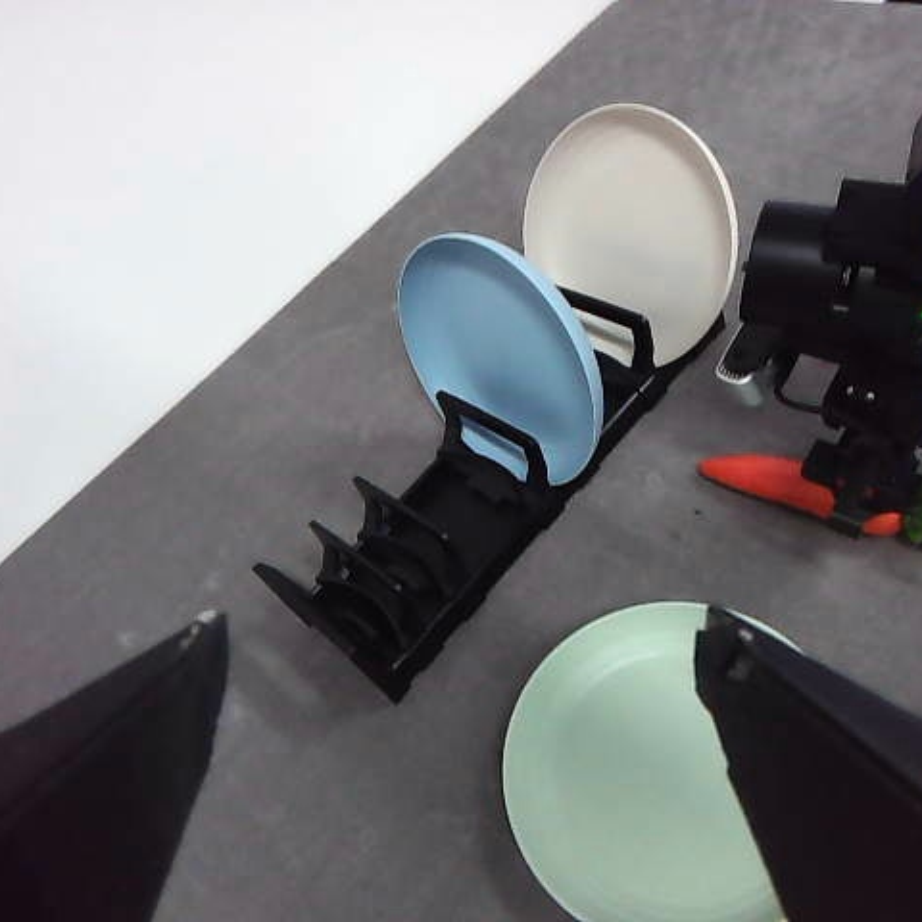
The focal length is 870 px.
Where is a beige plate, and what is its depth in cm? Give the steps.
Location: (632, 202)
Edges: (584, 293), (703, 143)
Span in the image = √((703 - 584)² + (293 - 143)²) = 191 px
True span ≈ 15.0 cm
Distance from the camera = focal length × true span / span in the image = 870 × 15.0 / 191 = 68.3 cm
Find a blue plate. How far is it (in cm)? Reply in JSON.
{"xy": [498, 354], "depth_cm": 66.0}
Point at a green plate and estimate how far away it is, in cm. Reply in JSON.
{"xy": [652, 771], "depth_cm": 53.0}
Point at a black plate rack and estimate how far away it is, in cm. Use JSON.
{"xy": [413, 579], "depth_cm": 64.7}
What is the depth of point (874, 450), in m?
0.488
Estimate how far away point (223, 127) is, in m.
0.832
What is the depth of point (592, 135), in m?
0.688
